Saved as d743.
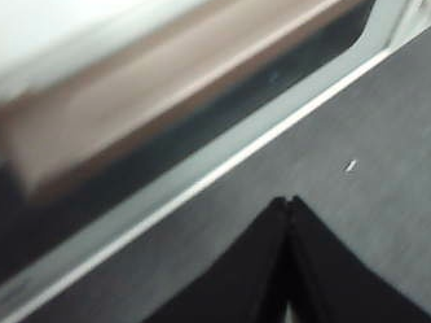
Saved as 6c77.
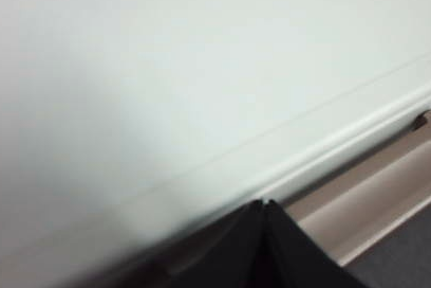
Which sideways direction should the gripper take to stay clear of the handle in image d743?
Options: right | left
right
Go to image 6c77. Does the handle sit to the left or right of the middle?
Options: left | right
right
